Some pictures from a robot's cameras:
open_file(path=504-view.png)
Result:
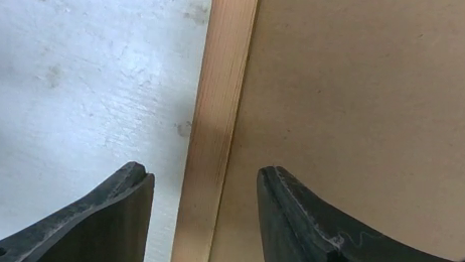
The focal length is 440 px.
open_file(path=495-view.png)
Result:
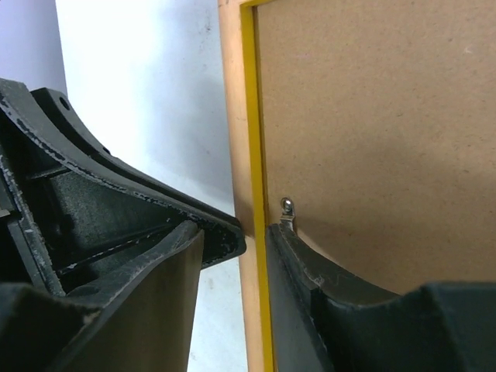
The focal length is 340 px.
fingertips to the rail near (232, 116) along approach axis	2 inches.
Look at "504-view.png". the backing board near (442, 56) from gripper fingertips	4 inches.
